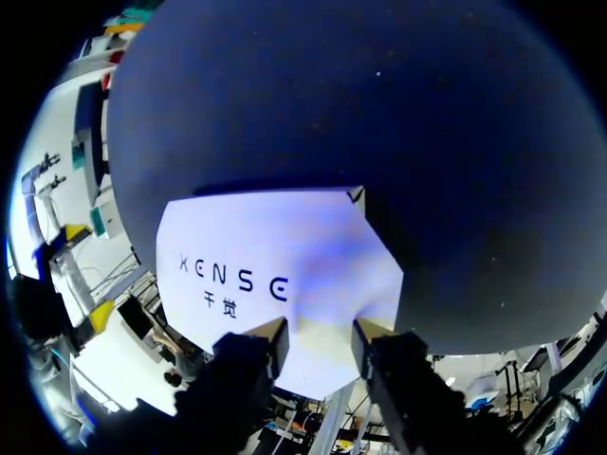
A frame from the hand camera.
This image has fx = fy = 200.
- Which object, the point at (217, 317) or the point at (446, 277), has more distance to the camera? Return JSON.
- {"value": "point at (217, 317)"}
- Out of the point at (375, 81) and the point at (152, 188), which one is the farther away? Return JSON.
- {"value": "point at (152, 188)"}
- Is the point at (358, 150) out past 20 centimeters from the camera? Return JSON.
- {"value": false}
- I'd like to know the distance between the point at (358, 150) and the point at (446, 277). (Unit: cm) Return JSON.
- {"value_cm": 12.5}
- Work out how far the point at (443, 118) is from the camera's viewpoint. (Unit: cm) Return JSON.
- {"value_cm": 9.2}
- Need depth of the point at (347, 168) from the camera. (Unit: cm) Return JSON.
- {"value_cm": 13.4}
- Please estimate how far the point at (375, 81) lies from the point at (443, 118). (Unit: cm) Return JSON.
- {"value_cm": 5.2}
